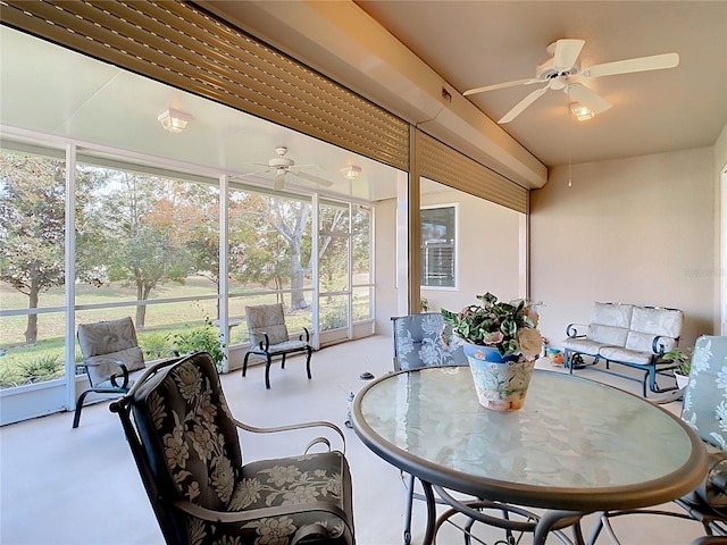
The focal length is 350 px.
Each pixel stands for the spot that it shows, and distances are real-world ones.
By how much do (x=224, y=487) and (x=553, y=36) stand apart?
2.95 metres

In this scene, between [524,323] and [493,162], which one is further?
[493,162]

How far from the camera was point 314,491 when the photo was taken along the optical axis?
139cm

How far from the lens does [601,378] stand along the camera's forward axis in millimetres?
4430

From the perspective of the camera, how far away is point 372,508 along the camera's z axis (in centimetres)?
201

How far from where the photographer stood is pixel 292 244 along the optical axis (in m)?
5.78

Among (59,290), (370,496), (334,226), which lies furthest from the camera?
(334,226)

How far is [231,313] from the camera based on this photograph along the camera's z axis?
4844 millimetres

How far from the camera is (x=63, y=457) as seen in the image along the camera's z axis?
2.54 meters

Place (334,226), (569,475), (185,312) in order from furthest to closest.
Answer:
(334,226), (185,312), (569,475)

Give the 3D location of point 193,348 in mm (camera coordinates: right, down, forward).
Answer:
(-2112, 940, 4387)

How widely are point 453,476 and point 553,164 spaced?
5.19 metres

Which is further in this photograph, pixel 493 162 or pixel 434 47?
pixel 493 162

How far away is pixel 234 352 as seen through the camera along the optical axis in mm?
4832

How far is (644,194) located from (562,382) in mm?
4010

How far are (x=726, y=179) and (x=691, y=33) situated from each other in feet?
7.78

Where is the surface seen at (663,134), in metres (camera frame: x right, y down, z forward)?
(3.23, -1.48, 3.79)

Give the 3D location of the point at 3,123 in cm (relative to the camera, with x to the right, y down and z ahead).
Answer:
(-315, -131, 309)

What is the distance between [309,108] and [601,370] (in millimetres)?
4554

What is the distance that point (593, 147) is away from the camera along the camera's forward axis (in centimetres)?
427

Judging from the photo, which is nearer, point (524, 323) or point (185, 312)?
point (524, 323)

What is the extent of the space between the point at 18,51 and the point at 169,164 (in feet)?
7.05

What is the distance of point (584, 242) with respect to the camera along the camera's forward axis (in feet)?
16.4
